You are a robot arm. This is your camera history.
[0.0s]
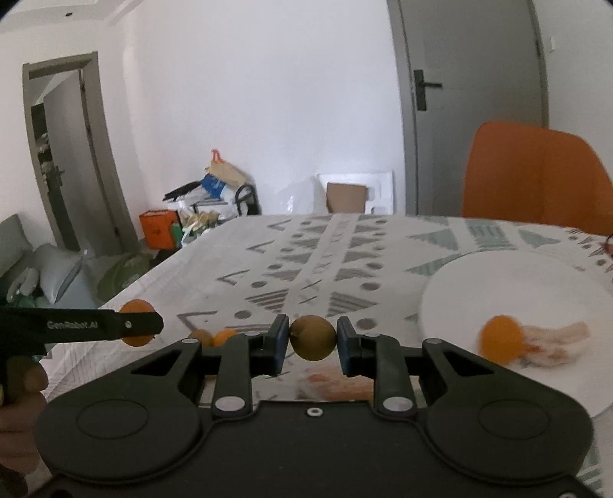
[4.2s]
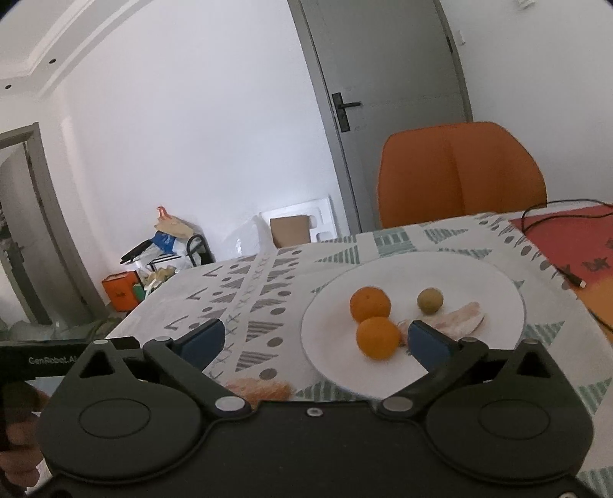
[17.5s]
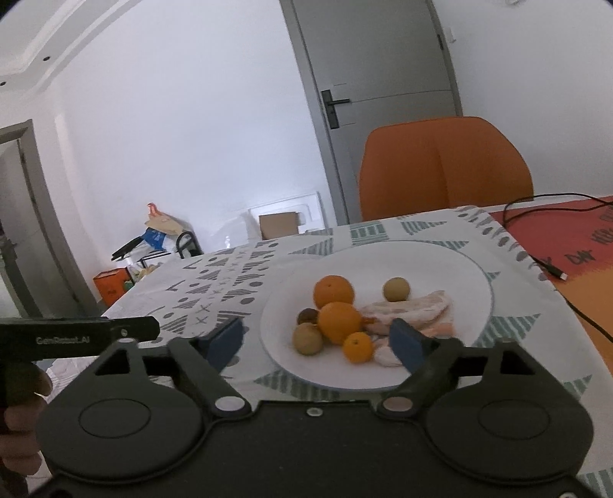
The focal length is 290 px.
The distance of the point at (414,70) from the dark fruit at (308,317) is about 5 ft.
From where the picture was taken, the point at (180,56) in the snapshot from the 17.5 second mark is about 5 ft away.
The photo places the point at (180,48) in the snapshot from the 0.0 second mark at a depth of 5 ft.
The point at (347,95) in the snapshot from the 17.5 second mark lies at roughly 5 ft from the camera.
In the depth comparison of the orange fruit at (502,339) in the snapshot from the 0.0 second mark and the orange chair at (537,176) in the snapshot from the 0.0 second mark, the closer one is the orange fruit.
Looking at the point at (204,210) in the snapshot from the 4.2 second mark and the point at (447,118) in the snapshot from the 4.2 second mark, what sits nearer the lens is the point at (447,118) in the snapshot from the 4.2 second mark.
